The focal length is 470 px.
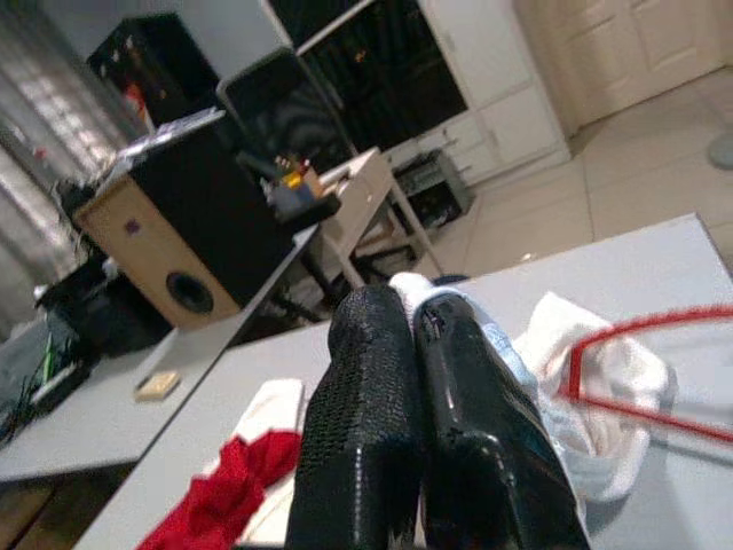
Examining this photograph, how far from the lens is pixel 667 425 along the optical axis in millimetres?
299

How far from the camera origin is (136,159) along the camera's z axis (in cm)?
89.1

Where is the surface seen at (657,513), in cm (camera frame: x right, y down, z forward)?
(16.6, 13.8, 26.6)

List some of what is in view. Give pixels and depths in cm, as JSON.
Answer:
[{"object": "white cloth", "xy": [594, 377], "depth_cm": 32.8}]

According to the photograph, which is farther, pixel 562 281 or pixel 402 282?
pixel 562 281

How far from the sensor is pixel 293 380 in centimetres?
59.5

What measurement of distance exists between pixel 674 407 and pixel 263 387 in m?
0.464

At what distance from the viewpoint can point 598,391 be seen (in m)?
0.324

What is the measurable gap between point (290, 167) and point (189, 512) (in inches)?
41.70

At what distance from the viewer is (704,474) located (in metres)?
0.270

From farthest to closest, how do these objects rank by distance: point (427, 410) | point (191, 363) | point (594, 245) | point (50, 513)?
1. point (50, 513)
2. point (191, 363)
3. point (594, 245)
4. point (427, 410)

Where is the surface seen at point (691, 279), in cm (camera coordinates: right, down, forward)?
(28.0, 0.4, 40.2)

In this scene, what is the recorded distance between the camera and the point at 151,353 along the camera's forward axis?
3.410 ft

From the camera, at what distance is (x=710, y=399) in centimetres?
30.3

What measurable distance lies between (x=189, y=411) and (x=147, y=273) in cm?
40.2

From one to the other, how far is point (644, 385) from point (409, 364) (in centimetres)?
30.8

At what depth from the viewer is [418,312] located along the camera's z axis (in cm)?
8.5

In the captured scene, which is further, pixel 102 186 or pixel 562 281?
pixel 102 186
